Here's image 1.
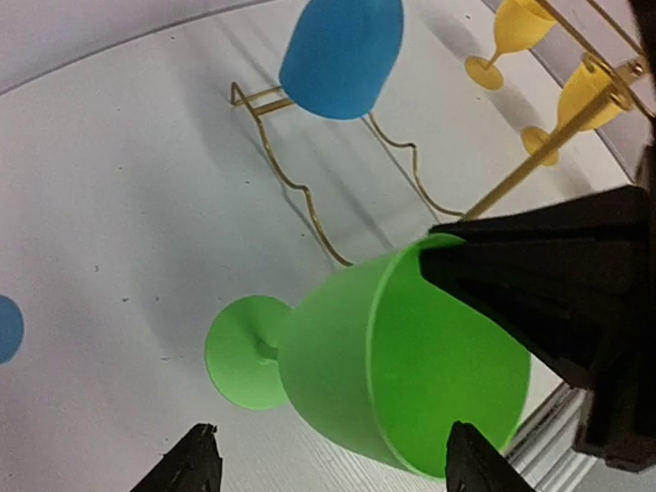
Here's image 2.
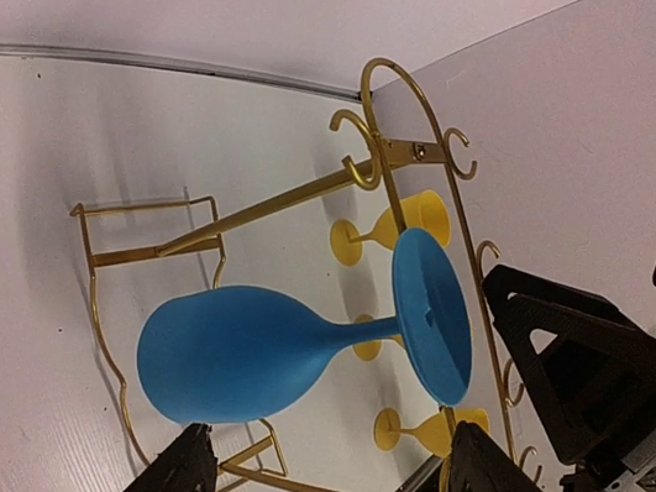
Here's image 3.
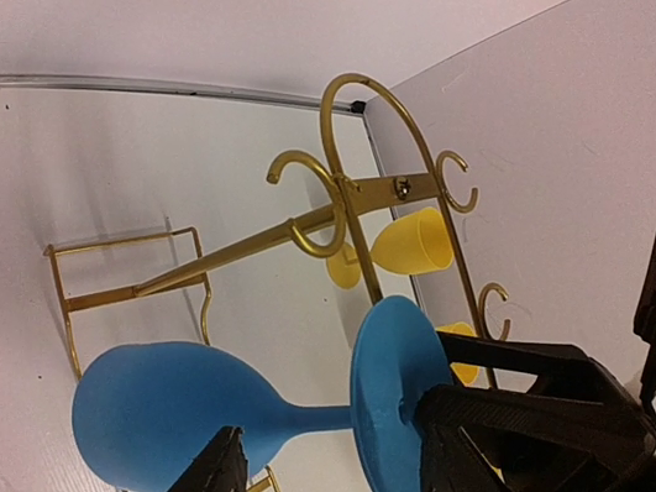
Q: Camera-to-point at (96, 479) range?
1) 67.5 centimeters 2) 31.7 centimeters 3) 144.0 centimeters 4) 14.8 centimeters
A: 2
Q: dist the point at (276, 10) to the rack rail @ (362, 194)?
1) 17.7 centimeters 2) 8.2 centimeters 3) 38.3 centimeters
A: 3
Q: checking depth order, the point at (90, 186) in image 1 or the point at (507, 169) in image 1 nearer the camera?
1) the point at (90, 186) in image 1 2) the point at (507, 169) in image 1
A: 1
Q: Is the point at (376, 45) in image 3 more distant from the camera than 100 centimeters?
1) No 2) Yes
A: 1
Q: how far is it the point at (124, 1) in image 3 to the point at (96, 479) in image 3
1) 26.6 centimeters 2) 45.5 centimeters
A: 2
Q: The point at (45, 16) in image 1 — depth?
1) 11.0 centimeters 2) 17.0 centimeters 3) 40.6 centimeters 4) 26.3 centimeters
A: 3
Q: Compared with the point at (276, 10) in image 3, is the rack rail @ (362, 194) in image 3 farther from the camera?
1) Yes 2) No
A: 2
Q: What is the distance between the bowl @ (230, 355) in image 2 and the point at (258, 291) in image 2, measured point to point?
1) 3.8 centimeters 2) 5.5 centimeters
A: 1
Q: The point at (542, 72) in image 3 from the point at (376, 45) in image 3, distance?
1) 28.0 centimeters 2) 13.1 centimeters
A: 1
